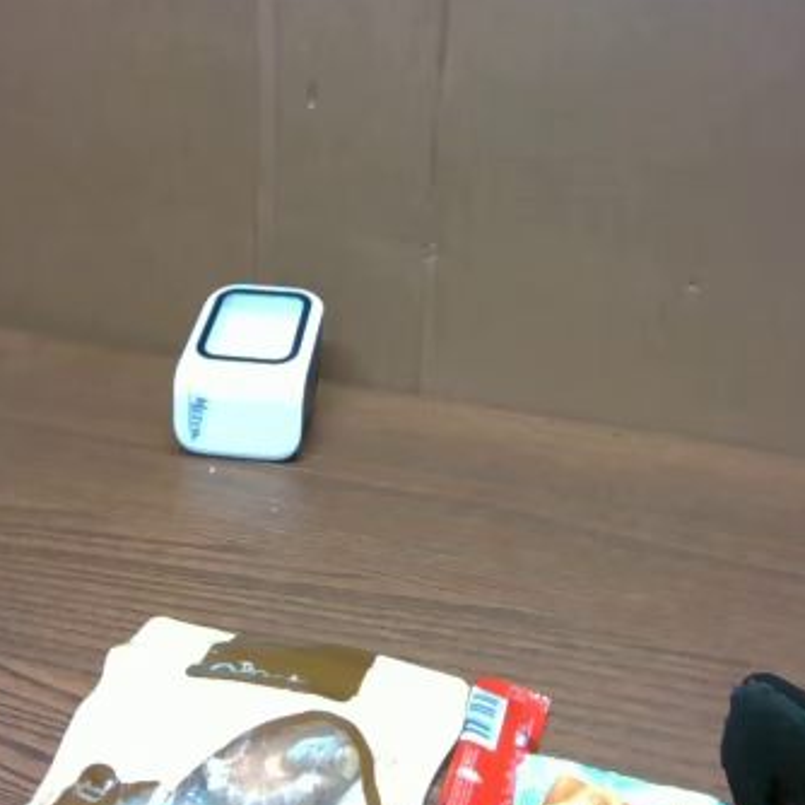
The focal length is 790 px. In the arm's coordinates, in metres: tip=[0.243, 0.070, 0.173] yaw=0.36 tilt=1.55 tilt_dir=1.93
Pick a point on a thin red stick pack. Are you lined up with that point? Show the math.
Thin red stick pack: pixel (476, 765)
Spot straight below the gripper: below the picture
Error right in the picture ≈ 0.052 m
Error up in the picture ≈ 0.142 m
Picture right, in the arm's axes = (cos(yaw), sin(yaw)) = (cos(0.36), sin(0.36)) = (0.936, 0.352)
Picture up, in the arm's axes = (-sin(yaw), cos(yaw)) = (-0.352, 0.936)
Move = error right × picture right + error up × picture up = 0.052 × (0.936, 0.352) + 0.142 × (-0.352, 0.936) = (-0.001, 0.151) m
New position = tip + move = (0.243, 0.070) + (-0.001, 0.151) = (0.242, 0.221) m
Length of the move = √((-0.001)² + 0.151²) = 0.151 m
Lined up (within 0.02 m)? 0.151 ≥ 0.02, so no
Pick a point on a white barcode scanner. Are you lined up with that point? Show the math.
White barcode scanner: pixel (249, 374)
Spot straight below the gripper: below the picture
Error right in the picture ≈ -0.068 m
Error up in the picture ≈ 0.408 m
Picture right, in the arm's axes = (cos(yaw), sin(yaw)) = (cos(0.36), sin(0.36)) = (0.936, 0.352)
Picture up, in the arm's axes = (-sin(yaw), cos(yaw)) = (-0.352, 0.936)
Move = error right × picture right + error up × picture up = -0.068 × (0.936, 0.352) + 0.408 × (-0.352, 0.936) = (-0.207, 0.358) m
New position = tip + move = (0.243, 0.070) + (-0.207, 0.358) = (0.036, 0.428) m
Length of the move = √((-0.207)² + 0.358²) = 0.414 m
Lined up (within 0.02 m)? 0.414 ≥ 0.02, so no
